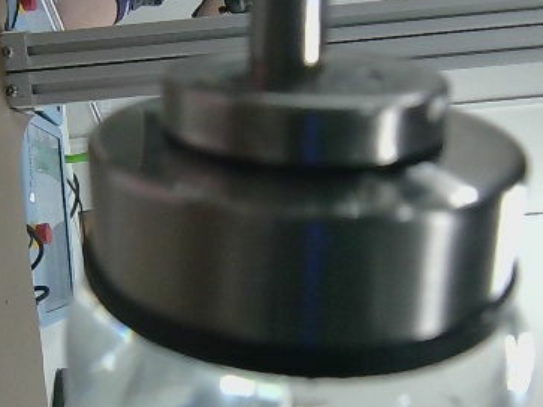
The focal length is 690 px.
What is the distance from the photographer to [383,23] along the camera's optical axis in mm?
609

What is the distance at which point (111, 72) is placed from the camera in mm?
573

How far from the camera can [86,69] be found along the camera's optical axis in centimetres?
57.1

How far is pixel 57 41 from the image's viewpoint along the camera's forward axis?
56.5 centimetres

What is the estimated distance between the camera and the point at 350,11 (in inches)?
23.67

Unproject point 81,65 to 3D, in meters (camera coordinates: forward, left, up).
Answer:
(0.570, 0.160, 0.117)

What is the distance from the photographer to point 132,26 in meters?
0.570

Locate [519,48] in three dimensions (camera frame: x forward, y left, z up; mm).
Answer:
(622, -212, 133)

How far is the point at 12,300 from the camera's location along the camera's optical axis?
56.1 cm

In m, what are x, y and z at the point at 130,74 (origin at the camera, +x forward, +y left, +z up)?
(0.574, 0.118, 0.109)

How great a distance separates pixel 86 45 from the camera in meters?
0.567

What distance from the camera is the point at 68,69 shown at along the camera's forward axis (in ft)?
1.868
